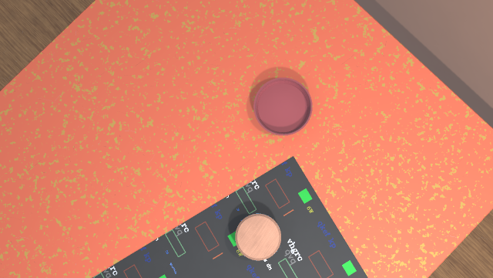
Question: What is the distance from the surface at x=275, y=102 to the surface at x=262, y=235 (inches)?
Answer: 10.1 inches

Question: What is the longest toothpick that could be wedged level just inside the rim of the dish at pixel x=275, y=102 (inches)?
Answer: 4.2 inches

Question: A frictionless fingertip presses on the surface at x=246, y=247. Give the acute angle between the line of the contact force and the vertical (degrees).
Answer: 0°

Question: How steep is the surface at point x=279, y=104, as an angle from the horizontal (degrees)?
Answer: 0°

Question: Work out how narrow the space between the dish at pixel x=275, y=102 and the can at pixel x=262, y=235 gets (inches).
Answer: 5.9 inches

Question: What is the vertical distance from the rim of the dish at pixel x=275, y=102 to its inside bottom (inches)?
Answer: 0.6 inches

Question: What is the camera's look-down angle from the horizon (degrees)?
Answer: 83°

